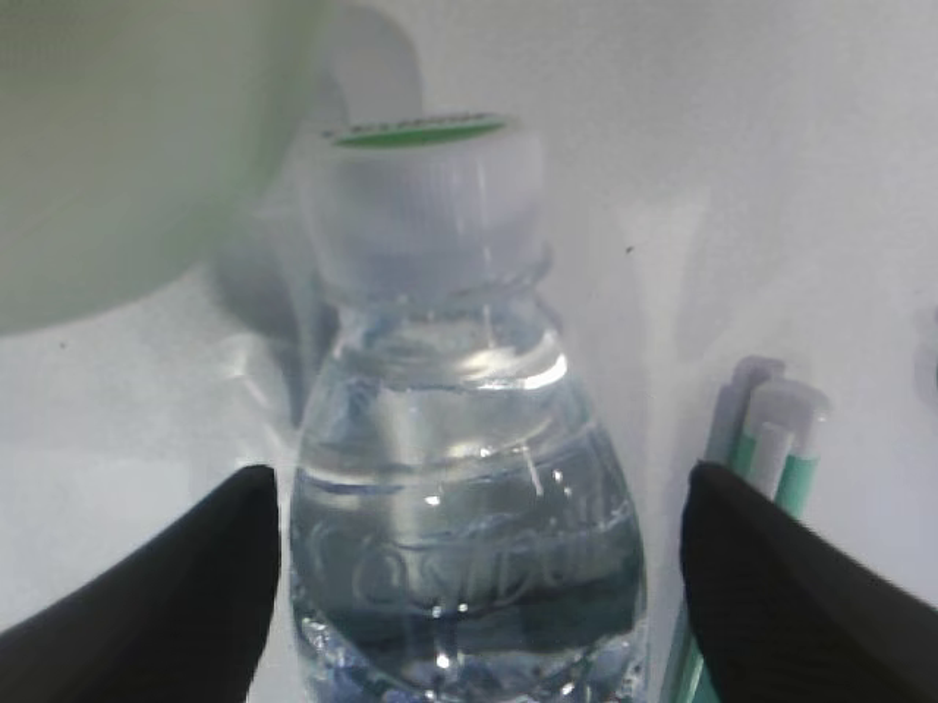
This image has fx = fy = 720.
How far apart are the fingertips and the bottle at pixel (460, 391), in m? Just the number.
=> 0.021
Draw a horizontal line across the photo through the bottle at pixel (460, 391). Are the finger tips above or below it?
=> below
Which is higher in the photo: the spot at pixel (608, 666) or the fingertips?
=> the fingertips
